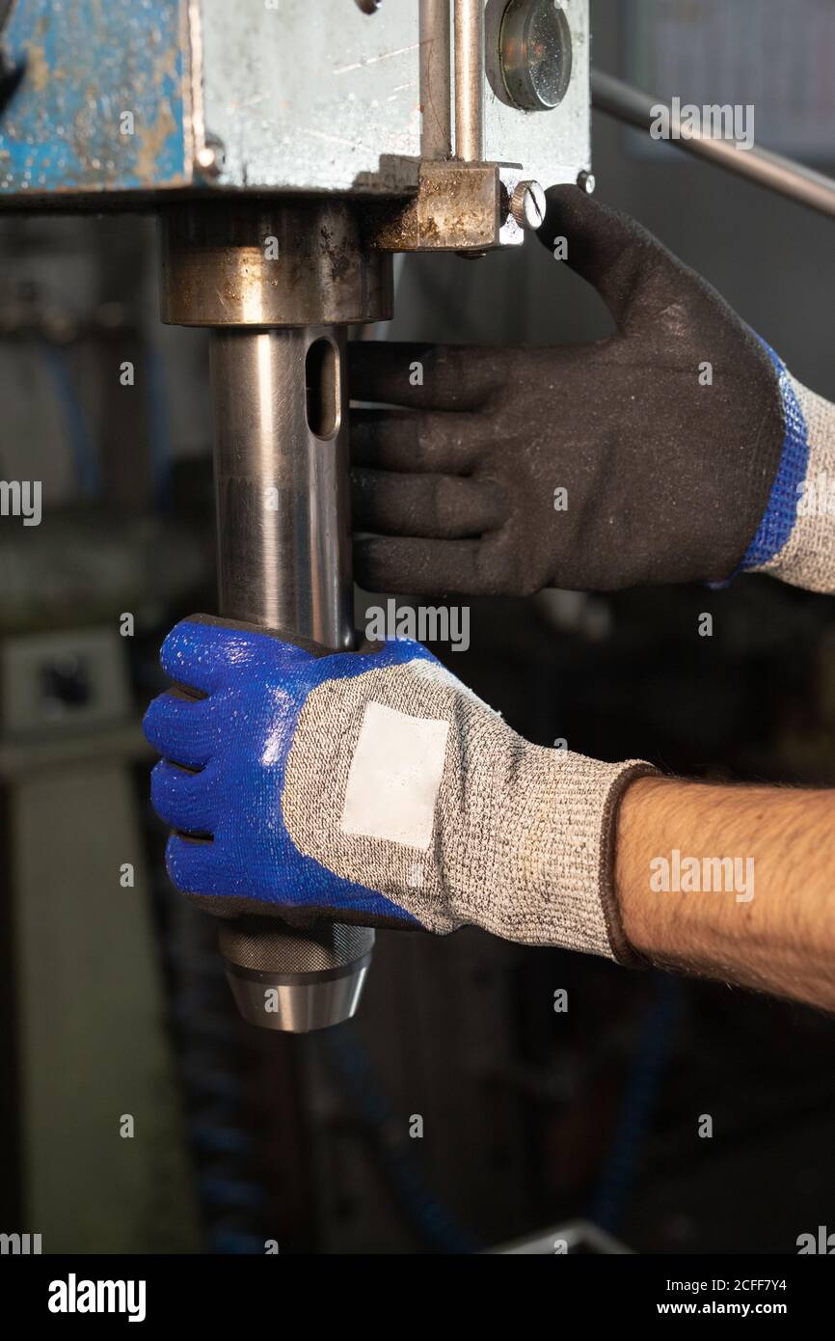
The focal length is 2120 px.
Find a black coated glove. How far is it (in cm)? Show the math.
Position in the image: (571, 440)
Edges: (354, 521), (772, 364)
Size in the image = √((772 − 354)² + (521 − 364)²) = 447 px
True size ≈ 18.1 cm
Distance from the camera = focal length × true size / size in the image = 2120 × 18.1 / 447 = 85.8 cm
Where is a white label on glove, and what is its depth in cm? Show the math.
Position in the image: (394, 777)
Edges: (387, 837), (404, 712)
Size in the image = √((404 − 387)² + (837 − 712)²) = 126 px
True size ≈ 4.5 cm
Distance from the camera = focal length × true size / size in the image = 2120 × 4.5 / 126 = 75.7 cm
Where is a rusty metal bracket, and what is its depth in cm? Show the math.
Position in the image: (449, 210)
Edges: (363, 230), (511, 198)
Size in the image = √((511 − 363)² + (230 − 198)²) = 151 px
True size ≈ 4.9 cm
Distance from the camera = focal length × true size / size in the image = 2120 × 4.9 / 151 = 68.8 cm
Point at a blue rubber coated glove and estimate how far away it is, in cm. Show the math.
Position in the image: (374, 797)
Edges: (145, 721), (607, 873)
Size in the image = √((607 − 145)² + (873 − 721)²) = 486 px
True size ≈ 17.6 cm
Distance from the camera = focal length × true size / size in the image = 2120 × 17.6 / 486 = 76.8 cm
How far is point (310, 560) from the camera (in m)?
0.74
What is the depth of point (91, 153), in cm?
63.1
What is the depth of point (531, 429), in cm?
85.3
